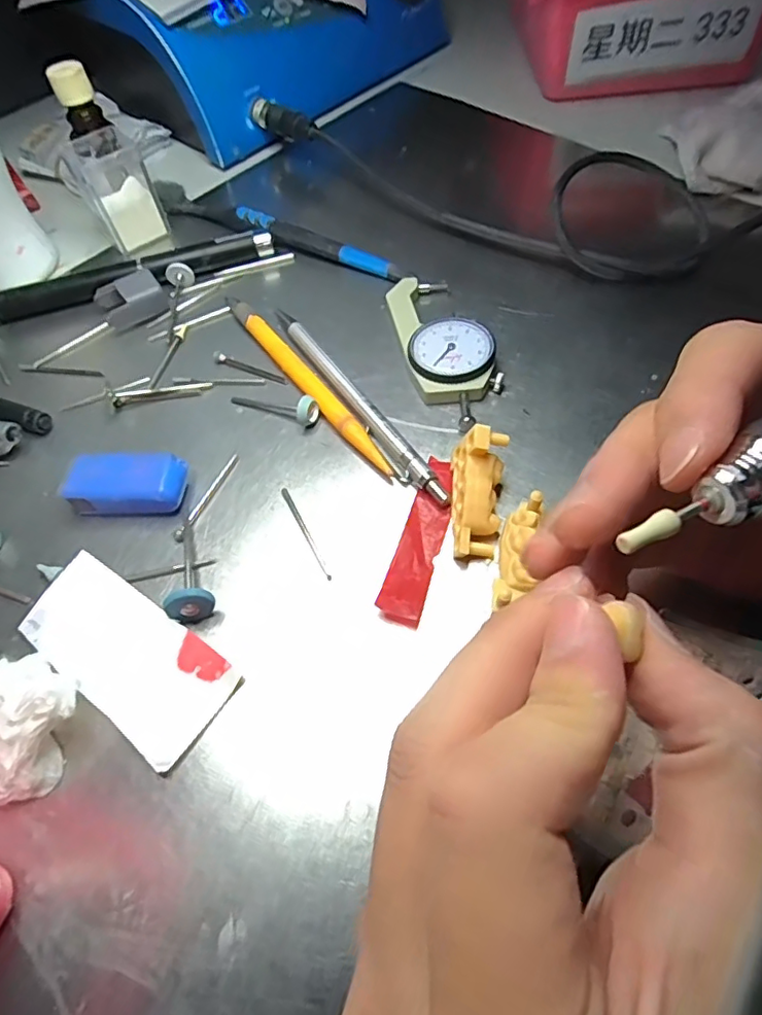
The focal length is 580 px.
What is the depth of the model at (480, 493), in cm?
21.2
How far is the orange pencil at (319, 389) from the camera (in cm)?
25.8
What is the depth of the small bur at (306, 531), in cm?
21.9
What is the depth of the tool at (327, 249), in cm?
30.9
